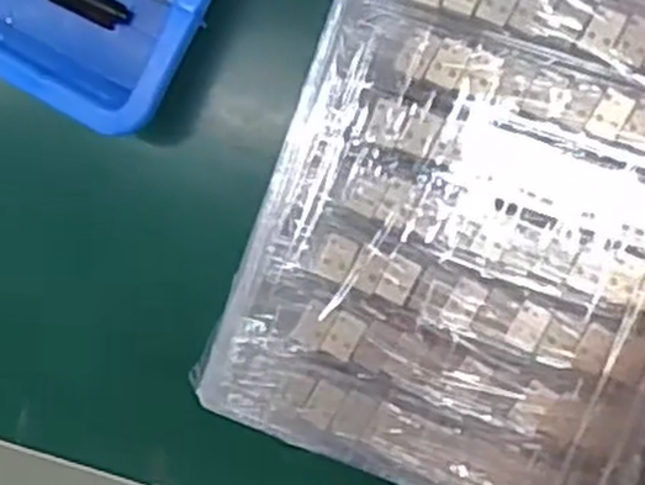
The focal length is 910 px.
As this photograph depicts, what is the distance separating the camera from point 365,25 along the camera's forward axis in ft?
1.148

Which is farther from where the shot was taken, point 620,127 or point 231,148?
point 231,148

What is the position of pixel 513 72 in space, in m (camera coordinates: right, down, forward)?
(0.071, -0.064, 0.352)

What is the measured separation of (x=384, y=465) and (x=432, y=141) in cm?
12.8

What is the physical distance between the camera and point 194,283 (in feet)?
1.580

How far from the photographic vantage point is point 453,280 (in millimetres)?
359

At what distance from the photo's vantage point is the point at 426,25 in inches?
13.74

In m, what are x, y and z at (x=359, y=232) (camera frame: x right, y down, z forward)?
(0.014, -0.004, 0.359)

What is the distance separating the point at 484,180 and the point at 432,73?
0.149ft

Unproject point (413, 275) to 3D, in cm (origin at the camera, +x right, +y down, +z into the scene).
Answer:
(3.4, 1.3, 36.0)

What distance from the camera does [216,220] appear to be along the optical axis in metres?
0.482

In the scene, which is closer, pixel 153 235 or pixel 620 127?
pixel 620 127

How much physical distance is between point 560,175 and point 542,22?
58 millimetres

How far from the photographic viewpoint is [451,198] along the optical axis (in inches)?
14.07

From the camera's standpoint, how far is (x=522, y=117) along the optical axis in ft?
1.159

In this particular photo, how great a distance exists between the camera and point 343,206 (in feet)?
1.172

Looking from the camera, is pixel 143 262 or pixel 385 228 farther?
pixel 143 262

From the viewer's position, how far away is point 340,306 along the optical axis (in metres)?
0.363

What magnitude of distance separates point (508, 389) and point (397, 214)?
0.078 m

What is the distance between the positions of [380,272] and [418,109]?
0.065 m

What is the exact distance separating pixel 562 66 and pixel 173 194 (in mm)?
212
